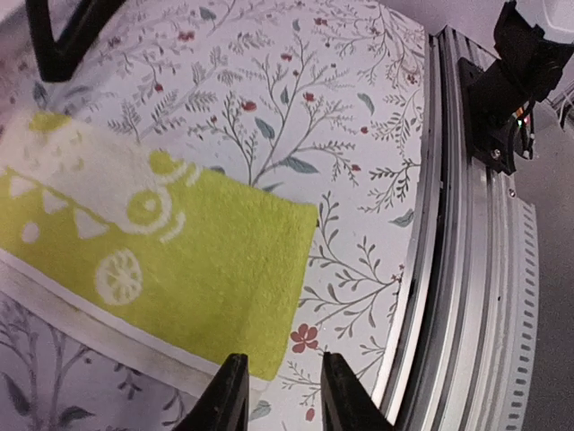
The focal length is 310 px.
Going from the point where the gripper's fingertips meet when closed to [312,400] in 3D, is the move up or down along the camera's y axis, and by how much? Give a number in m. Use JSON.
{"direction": "down", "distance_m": 0.064}

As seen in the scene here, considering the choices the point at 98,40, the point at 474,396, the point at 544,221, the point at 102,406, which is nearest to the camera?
the point at 102,406

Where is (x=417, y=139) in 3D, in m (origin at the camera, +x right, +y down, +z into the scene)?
(0.128, -0.069, 0.269)

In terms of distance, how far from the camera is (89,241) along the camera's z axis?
159 millimetres

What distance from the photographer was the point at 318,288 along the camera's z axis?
0.630 ft

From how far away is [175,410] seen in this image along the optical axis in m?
0.14

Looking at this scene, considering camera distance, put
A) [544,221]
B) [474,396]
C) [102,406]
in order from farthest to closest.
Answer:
1. [544,221]
2. [474,396]
3. [102,406]

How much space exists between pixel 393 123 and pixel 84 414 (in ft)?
1.09

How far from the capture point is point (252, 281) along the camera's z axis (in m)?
0.17

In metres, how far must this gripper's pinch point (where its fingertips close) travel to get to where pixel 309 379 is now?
0.09

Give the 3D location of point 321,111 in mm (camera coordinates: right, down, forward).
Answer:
(32, -86, 254)

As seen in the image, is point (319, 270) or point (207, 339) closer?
point (207, 339)

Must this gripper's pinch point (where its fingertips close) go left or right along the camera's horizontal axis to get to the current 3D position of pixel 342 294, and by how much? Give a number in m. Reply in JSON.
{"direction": "right", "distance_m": 0.038}

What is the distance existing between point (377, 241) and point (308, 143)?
9.3 centimetres

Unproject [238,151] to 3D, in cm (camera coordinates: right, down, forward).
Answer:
(-3.4, -4.4, 22.0)

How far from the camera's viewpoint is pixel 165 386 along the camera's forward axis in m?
0.15

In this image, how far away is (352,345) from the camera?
0.594 ft

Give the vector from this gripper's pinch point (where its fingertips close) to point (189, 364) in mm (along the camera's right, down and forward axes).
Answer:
(-53, 34, 58)

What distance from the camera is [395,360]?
0.635 ft

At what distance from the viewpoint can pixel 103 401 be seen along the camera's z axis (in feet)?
0.44

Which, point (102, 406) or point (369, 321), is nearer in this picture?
point (102, 406)

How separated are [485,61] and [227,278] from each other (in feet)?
1.76

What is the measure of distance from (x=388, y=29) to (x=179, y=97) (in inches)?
12.01

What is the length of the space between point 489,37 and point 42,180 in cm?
66.9

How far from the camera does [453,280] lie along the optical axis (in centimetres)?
21.7

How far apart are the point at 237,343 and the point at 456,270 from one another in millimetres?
182

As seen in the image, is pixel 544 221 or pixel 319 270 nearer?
pixel 319 270
